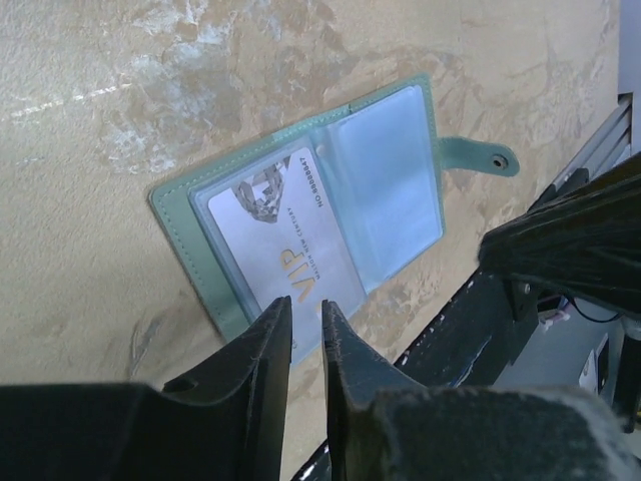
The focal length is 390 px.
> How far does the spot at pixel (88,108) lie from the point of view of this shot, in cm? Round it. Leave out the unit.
13
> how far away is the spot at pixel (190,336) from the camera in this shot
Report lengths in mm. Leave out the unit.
160
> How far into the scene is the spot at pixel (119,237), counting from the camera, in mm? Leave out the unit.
137
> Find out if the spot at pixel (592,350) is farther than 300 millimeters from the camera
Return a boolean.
true
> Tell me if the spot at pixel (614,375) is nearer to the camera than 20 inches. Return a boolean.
false
